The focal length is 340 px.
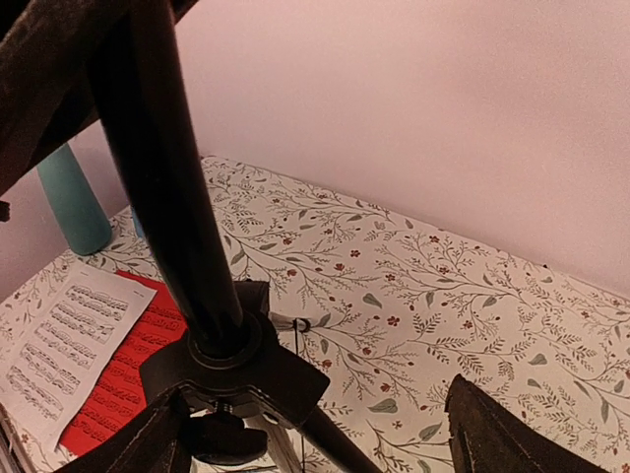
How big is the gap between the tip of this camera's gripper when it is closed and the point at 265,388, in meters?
0.020

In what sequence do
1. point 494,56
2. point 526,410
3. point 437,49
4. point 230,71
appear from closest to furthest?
point 526,410
point 494,56
point 437,49
point 230,71

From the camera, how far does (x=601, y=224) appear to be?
1.347ft

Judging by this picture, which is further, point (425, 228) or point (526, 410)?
point (425, 228)

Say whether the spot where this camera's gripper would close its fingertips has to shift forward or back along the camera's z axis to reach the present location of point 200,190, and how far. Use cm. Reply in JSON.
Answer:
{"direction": "back", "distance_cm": 2.0}

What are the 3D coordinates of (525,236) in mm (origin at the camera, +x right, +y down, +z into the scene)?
(365, 4, 510)

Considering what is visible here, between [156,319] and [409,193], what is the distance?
479 millimetres

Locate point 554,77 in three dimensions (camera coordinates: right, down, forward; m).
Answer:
(0.332, -0.219, 0.350)

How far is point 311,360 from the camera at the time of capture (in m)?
0.398

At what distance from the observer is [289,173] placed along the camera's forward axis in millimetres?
732

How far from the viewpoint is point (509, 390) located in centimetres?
34.0

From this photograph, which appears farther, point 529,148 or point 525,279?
point 525,279

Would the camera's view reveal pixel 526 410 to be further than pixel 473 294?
No

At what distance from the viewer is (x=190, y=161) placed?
6.8 cm

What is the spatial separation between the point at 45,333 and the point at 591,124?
895 mm

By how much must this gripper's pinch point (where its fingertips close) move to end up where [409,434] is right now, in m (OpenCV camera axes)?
(0.102, 0.167, 0.223)

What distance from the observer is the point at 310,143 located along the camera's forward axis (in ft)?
2.155

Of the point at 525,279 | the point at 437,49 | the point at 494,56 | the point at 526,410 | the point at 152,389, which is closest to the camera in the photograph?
the point at 152,389

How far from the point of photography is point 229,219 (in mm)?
626

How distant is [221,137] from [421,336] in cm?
64.4

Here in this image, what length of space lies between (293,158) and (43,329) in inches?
23.15

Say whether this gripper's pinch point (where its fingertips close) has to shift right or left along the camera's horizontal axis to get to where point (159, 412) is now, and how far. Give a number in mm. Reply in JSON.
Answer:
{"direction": "left", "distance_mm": 44}

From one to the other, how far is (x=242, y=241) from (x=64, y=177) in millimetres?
348

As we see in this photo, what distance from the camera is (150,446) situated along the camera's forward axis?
2.61 inches

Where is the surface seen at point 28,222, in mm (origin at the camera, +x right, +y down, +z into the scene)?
(-598, -26, 517)

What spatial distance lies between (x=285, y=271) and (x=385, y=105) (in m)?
0.317

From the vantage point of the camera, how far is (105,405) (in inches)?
13.11
